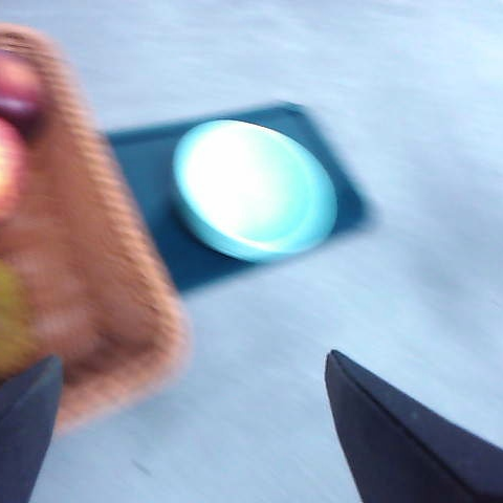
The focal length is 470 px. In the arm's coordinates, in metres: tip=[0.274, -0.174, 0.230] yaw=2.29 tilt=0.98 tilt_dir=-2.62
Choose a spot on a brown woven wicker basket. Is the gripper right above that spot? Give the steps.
Brown woven wicker basket: pixel (115, 284)
Spot straight below the gripper: (104, 488)
Offset right in the image ≈ -0.010 m, after correcting for the viewing angle (in raw pixels, the point is right of the landing spot)
Offset up in the image ≈ 0.115 m
Image right, in the arm's axes = (cos(yaw), sin(yaw)) = (cos(2.29), sin(2.29)) = (-0.659, 0.752)
Image up, in the arm's axes = (-sin(yaw), cos(yaw)) = (-0.752, -0.659)
Move = offset right × image right + offset up × image up = -0.010 × (-0.659, 0.752) + 0.115 × (-0.752, -0.659) = (-0.080, -0.083) m
New position = tip + move = (0.274, -0.174) + (-0.080, -0.083) = (0.194, -0.257) m
Distance to move = √((-0.080)² + (-0.083)²) = 0.115 m
Lined up (within 0.02 m)? 0.115 ≥ 0.02, so no
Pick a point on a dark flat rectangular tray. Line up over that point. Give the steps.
Dark flat rectangular tray: pixel (147, 157)
Spot straight below the gripper: (104, 488)
Offset right in the image ≈ 0.008 m
Offset up in the image ≈ 0.261 m
Image right, in the arm's axes = (cos(yaw), sin(yaw)) = (cos(2.29), sin(2.29)) = (-0.659, 0.752)
Image up, in the arm's axes = (-sin(yaw), cos(yaw)) = (-0.752, -0.659)
Move = offset right × image right + offset up × image up = 0.008 × (-0.659, 0.752) + 0.261 × (-0.752, -0.659) = (-0.202, -0.166) m
New position = tip + move = (0.274, -0.174) + (-0.202, -0.166) = (0.072, -0.340) m
Distance to move = √((-0.202)² + (-0.166)²) = 0.261 m
Lined up before the move (within 0.02 m)? 0.261 ≥ 0.02, so no
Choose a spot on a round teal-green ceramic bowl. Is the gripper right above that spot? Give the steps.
Round teal-green ceramic bowl: pixel (253, 189)
Spot straight below the gripper: (104, 488)
Offset right in the image ≈ 0.103 m
Offset up in the image ≈ 0.237 m
Image right, in the arm's axes = (cos(yaw), sin(yaw)) = (cos(2.29), sin(2.29)) = (-0.659, 0.752)
Image up, in the arm's axes = (-sin(yaw), cos(yaw)) = (-0.752, -0.659)
Move = offset right × image right + offset up × image up = 0.103 × (-0.659, 0.752) + 0.237 × (-0.752, -0.659) = (-0.246, -0.079) m
New position = tip + move = (0.274, -0.174) + (-0.246, -0.079) = (0.028, -0.253) m
Distance to move = √((-0.246)² + (-0.079)²) = 0.258 m
Lined up (within 0.02 m)? 0.258 ≥ 0.02, so no
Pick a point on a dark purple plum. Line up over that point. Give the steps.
Dark purple plum: pixel (7, 86)
Spot straight below the gripper: (104, 488)
Offset right in the image ≈ -0.099 m
Offset up in the image ≈ 0.227 m
Image right, in the arm's axes = (cos(yaw), sin(yaw)) = (cos(2.29), sin(2.29)) = (-0.659, 0.752)
Image up, in the arm's axes = (-sin(yaw), cos(yaw)) = (-0.752, -0.659)
Move = offset right × image right + offset up × image up = -0.099 × (-0.659, 0.752) + 0.227 × (-0.752, -0.659) = (-0.105, -0.224) m
New position = tip + move = (0.274, -0.174) + (-0.105, -0.224) = (0.169, -0.398) m
Distance to move = √((-0.105)² + (-0.224)²) = 0.247 m
Lined up before the move (within 0.02 m)? 0.247 ≥ 0.02, so no
